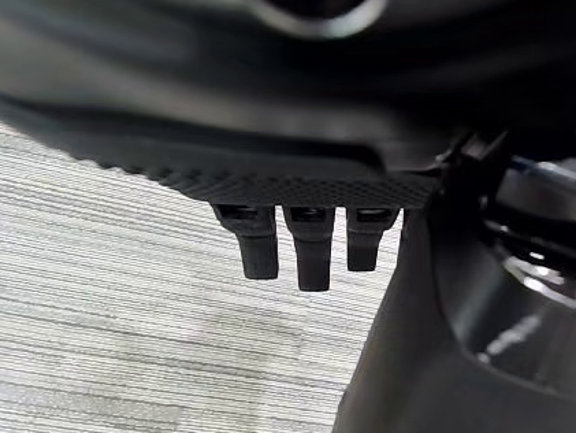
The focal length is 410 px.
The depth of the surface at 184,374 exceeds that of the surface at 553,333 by 489mm.
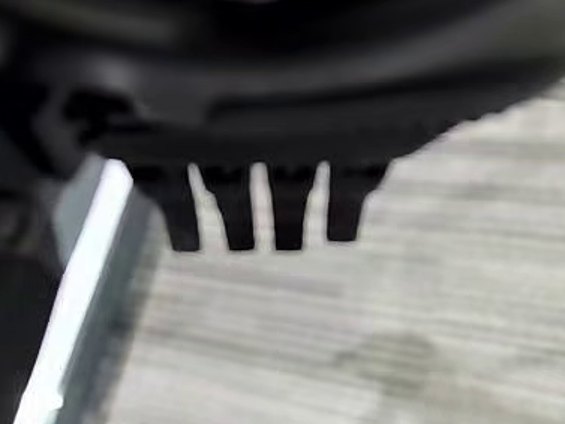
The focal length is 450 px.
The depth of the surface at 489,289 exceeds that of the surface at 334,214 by 475mm.
